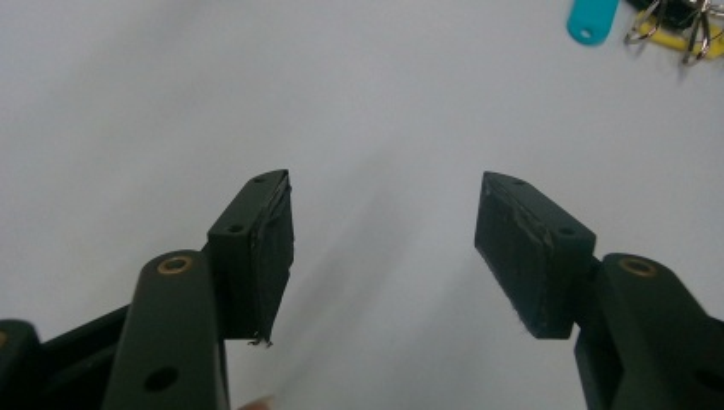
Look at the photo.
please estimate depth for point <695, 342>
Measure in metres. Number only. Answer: 0.055
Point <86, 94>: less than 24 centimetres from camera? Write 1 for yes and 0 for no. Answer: 1
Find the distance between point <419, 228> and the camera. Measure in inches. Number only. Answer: 6.4
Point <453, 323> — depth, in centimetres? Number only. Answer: 15.2
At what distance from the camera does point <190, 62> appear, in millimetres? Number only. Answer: 175
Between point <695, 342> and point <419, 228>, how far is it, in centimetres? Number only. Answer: 11.0
